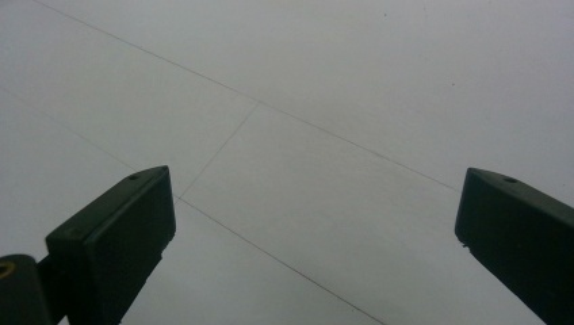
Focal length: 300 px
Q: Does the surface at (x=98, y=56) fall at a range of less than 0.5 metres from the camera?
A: yes
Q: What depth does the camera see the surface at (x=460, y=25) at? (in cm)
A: 26.4
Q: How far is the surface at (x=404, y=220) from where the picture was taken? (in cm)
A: 17.7
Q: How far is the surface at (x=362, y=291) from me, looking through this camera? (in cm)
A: 15.8
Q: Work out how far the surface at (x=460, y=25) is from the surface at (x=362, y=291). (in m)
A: 0.250
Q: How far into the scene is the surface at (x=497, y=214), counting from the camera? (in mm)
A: 78
